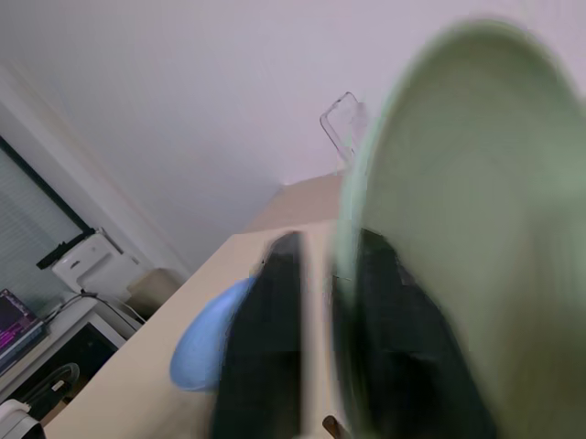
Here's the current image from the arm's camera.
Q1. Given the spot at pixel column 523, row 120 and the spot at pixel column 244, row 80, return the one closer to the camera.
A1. the spot at pixel column 523, row 120

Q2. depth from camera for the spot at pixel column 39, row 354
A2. approx. 43.5 inches

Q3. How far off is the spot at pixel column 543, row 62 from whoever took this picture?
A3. approx. 5.7 inches

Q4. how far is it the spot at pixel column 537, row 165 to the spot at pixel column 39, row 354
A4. approx. 53.8 inches

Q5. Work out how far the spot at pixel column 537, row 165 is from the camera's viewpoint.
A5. approx. 6.4 inches

